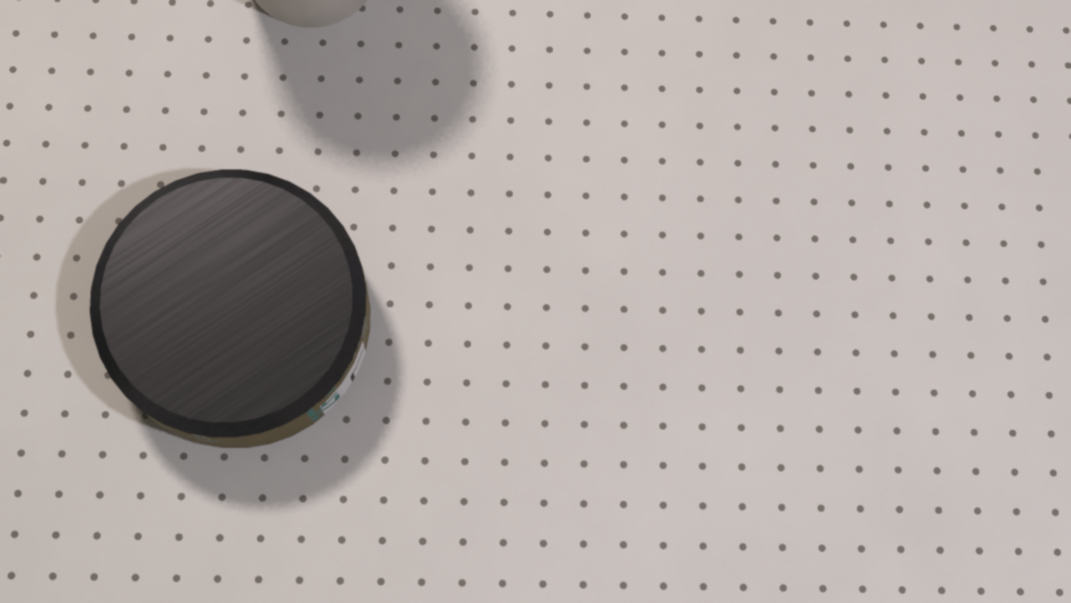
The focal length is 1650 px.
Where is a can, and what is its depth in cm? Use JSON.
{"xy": [231, 308], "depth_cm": 50.6}
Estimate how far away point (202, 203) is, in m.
0.512
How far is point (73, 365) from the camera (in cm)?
53.5
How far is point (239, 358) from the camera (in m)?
0.503
